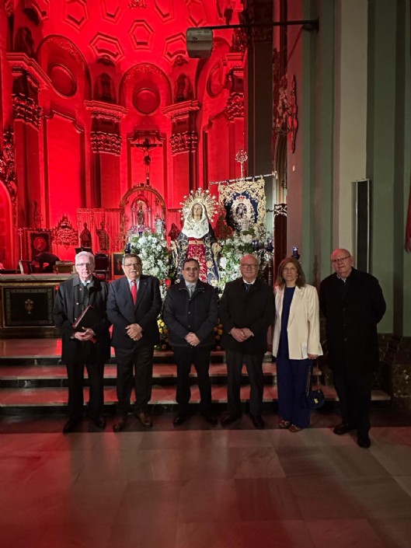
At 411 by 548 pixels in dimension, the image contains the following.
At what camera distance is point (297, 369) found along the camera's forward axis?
4.09 m

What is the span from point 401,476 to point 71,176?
753 inches

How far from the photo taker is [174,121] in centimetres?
2086

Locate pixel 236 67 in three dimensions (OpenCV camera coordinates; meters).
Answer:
(1.28, -8.48, 15.84)

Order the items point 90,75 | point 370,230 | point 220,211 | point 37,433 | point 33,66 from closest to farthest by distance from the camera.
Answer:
point 37,433
point 370,230
point 220,211
point 33,66
point 90,75

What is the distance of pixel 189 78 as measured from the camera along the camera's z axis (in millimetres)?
20453

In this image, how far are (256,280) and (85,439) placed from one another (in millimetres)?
2495

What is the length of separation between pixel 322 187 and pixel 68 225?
14.9m

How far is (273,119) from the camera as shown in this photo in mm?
9328

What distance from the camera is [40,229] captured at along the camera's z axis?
1545 cm

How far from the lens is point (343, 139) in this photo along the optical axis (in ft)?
17.2

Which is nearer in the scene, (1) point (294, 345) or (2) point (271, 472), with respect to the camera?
(2) point (271, 472)

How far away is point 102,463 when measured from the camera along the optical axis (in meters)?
3.54

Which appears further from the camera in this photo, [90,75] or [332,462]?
[90,75]

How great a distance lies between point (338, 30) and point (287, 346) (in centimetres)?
437

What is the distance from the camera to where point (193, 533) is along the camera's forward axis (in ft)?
8.52

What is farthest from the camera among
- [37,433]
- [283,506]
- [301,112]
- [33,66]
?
[33,66]

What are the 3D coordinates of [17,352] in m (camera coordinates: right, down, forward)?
(-3.03, 1.27, 6.22)

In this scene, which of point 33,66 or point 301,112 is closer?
point 301,112

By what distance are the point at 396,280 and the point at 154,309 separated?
3.13 m

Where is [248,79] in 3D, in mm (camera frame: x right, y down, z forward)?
(1332, -6055, 12031)

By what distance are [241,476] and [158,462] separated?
785 millimetres

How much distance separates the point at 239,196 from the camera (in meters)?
8.77
